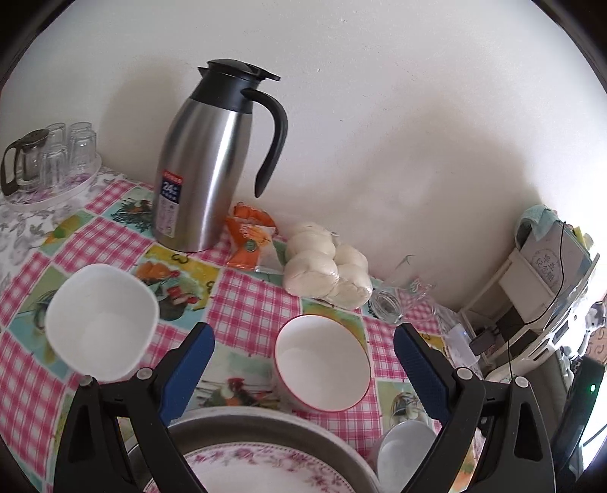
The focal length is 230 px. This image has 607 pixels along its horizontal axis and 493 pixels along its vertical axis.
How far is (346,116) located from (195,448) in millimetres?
487

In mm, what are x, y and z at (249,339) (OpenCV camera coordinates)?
(-64, 95, 267)

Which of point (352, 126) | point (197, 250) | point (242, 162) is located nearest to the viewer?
point (242, 162)

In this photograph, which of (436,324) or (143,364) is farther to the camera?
(436,324)

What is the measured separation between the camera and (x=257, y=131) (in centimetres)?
36.9

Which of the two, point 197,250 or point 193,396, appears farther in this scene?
point 197,250

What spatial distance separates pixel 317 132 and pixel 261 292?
0.962 ft

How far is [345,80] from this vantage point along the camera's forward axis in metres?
0.311

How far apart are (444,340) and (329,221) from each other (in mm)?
389

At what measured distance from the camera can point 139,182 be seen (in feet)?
1.263

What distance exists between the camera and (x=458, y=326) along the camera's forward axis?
48.2 centimetres

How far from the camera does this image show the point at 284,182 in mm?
433

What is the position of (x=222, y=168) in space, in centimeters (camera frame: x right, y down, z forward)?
(-10.2, -11.8, 27.0)

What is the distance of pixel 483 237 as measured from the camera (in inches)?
19.62

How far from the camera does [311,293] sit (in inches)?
13.79

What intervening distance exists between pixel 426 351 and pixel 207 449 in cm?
16.0

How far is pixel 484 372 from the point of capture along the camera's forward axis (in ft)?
1.426

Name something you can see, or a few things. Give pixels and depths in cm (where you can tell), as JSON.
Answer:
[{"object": "metal pan", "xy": [243, 427], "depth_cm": 14.7}, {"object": "floral plate", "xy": [266, 472]}]
